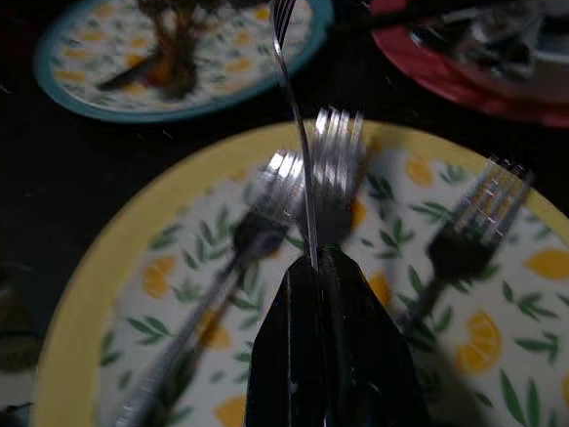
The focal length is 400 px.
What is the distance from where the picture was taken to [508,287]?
15.0 centimetres

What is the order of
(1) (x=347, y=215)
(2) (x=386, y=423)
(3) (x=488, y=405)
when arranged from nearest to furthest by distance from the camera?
(2) (x=386, y=423) → (3) (x=488, y=405) → (1) (x=347, y=215)

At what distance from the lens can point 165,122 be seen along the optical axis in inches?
9.18

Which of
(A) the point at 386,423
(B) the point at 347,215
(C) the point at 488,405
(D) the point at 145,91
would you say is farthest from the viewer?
(D) the point at 145,91

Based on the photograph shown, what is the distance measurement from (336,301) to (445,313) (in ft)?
0.282

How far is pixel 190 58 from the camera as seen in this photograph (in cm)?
26.1

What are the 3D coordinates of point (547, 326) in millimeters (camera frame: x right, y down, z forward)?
(94, 41, 141)

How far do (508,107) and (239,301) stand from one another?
0.158 meters

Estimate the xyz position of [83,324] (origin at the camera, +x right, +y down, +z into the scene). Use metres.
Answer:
(-0.079, 0.044, 0.156)

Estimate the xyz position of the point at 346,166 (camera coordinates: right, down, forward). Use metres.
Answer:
(0.029, -0.022, 0.186)

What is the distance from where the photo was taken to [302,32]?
259mm

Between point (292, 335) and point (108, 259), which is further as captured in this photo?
point (108, 259)

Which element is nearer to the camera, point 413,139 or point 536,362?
point 536,362

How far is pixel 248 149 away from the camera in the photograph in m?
0.203

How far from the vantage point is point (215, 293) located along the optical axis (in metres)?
0.162

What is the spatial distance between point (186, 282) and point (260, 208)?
0.151ft

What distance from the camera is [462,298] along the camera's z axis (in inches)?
5.93

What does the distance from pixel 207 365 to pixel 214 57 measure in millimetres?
197

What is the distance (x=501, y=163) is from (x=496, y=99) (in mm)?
33

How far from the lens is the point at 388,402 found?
2.49 inches

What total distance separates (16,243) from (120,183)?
62 mm

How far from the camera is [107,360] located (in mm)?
148
